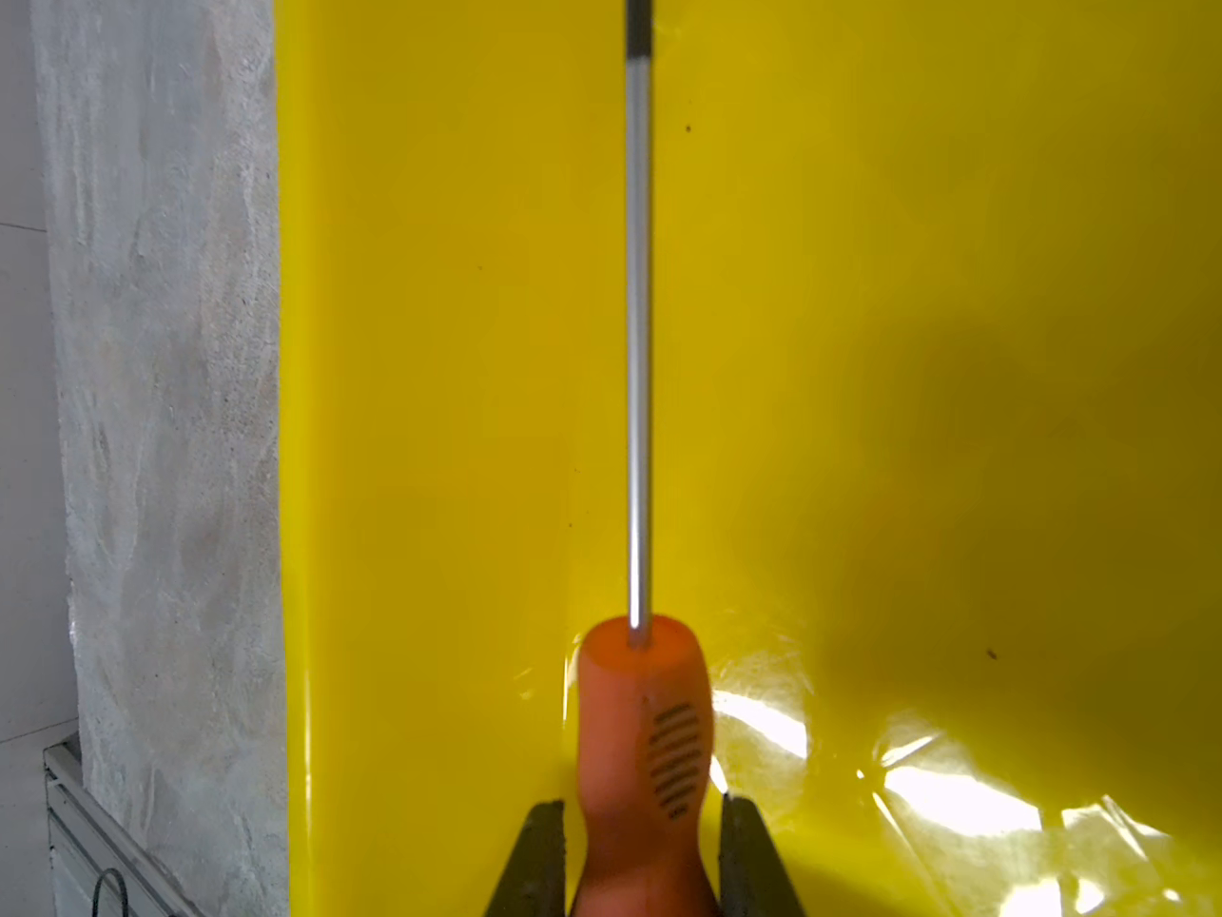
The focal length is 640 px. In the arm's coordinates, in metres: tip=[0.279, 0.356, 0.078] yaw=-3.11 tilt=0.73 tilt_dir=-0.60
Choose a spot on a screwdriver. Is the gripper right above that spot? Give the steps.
Screwdriver: pixel (641, 738)
Going straight down, the gripper lands at: (803, 689)
Gap right in the image ≈ 0.011 m, after correcting for the viewing angle (in raw pixels, the point is left of the landing spot)
Gap up in the image ≈ 0.022 m, after correcting for the viewing angle (in raw pixels, the point is below the landing spot)
Image right, in the arm's axes = (cos(yaw), sin(yaw)) = (cos(-3.11), sin(-3.11)) = (-1.000, -0.032)
Image up, in the arm's axes = (-sin(yaw), cos(yaw)) = (0.032, -1.000)
Move = gap right × image right + gap up × image up = 0.011 × (-1.000, -0.032) + 0.022 × (0.032, -1.000) = (-0.010, -0.022) m
Goal = tip + move = (0.279, 0.356) + (-0.010, -0.022) = (0.269, 0.334) m
Length of the move = √((-0.010)² + (-0.022)²) = 0.024 m
Lined up (within 0.02 m)? 0.024 ≥ 0.02, so no
